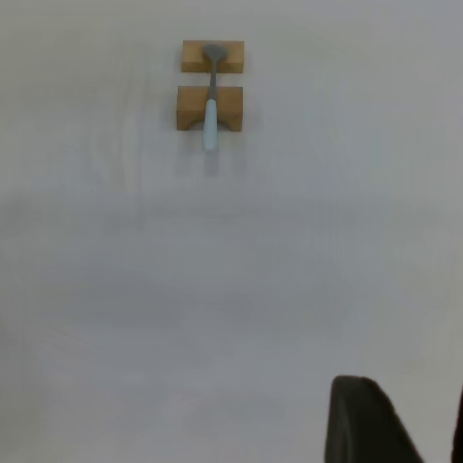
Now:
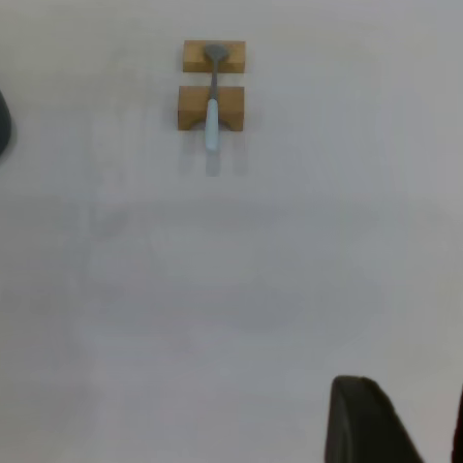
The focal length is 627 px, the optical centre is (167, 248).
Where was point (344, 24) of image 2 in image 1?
[343, 23]
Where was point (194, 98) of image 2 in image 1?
[193, 98]
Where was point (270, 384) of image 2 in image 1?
[269, 385]
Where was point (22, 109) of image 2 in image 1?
[20, 109]
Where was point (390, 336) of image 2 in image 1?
[389, 336]
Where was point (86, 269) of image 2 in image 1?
[84, 269]
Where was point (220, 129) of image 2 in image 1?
[219, 129]
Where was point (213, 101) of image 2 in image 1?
[212, 101]
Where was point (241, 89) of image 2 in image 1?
[240, 89]
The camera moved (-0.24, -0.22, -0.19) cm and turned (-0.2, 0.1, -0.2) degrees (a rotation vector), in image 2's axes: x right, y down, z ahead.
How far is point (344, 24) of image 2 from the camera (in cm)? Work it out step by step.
In image 1: (343, 23)
Lens distortion: small
With the camera's turn undone = (343, 23) rotated by (0.2, -0.1, 0.2) degrees = (343, 21)
Shift in y = 21 - 24 = -3 px, too small to triangulate
Depth ≈ 65.3 cm
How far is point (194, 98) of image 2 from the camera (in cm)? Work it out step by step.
In image 1: (193, 98)
Lens distortion: small
With the camera's turn undone = (193, 98) rotated by (0.2, -0.1, 0.2) degrees = (192, 96)
Shift in x = 192 - 194 = -2 px, too small to triangulate
Depth ≈ 57.8 cm
